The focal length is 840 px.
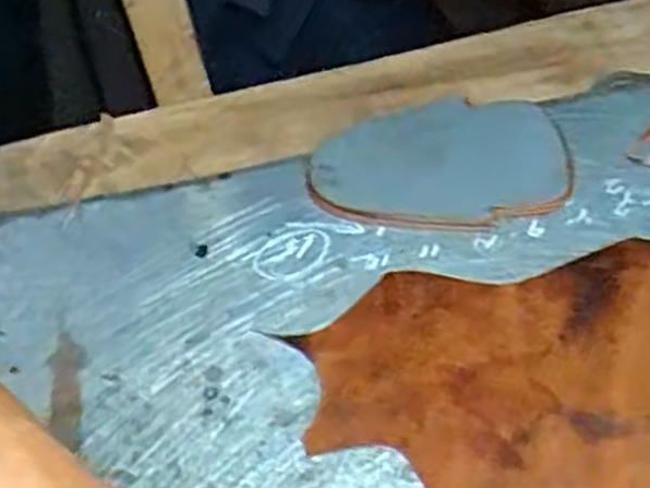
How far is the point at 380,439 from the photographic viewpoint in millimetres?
414

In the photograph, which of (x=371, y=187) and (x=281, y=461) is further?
(x=371, y=187)

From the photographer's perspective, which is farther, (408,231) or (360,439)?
(408,231)

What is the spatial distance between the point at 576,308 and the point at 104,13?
338mm

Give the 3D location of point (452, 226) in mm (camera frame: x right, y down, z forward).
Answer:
(75, -10, 495)

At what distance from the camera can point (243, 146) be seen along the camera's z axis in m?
0.559

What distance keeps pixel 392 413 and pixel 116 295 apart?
0.176 meters

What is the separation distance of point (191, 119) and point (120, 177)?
0.061 m

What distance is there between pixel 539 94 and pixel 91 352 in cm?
32.7

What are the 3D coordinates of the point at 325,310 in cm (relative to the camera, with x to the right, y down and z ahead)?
(0.0, 3.7, 46.9)

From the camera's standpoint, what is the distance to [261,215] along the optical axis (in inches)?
20.05

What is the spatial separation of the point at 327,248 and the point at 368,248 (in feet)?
0.079

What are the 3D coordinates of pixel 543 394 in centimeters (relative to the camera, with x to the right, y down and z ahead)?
(10.9, 7.5, 41.8)

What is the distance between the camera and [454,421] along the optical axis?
0.415m

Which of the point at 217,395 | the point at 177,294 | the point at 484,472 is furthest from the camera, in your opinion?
the point at 177,294

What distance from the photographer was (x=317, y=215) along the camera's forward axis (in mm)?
508

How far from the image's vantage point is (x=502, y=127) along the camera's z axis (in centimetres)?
51.4

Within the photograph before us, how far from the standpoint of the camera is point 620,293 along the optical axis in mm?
449

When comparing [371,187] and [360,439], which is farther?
[371,187]

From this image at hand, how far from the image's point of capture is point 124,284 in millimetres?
493

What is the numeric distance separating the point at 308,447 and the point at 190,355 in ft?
0.285

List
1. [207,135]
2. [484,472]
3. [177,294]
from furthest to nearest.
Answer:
[207,135] → [177,294] → [484,472]

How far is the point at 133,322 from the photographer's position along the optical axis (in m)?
0.476
